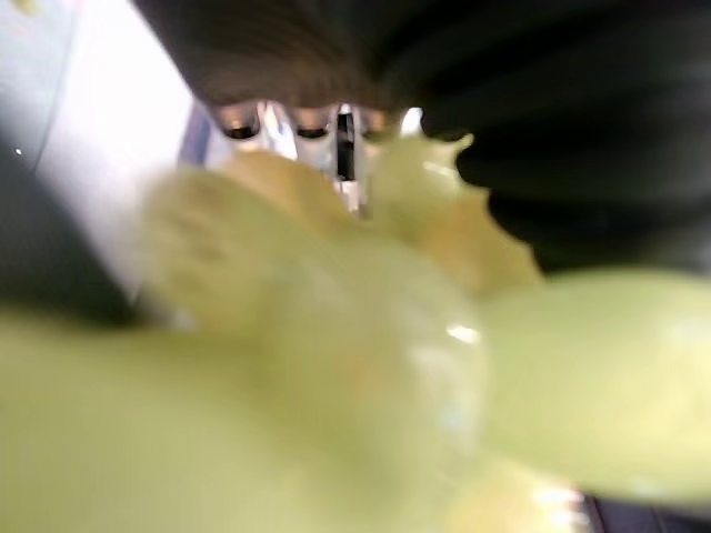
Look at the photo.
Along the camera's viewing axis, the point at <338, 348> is 7.1 centimetres out.
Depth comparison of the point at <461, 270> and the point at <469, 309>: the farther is the point at <461, 270>.
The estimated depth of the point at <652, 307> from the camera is 7.7 centimetres.
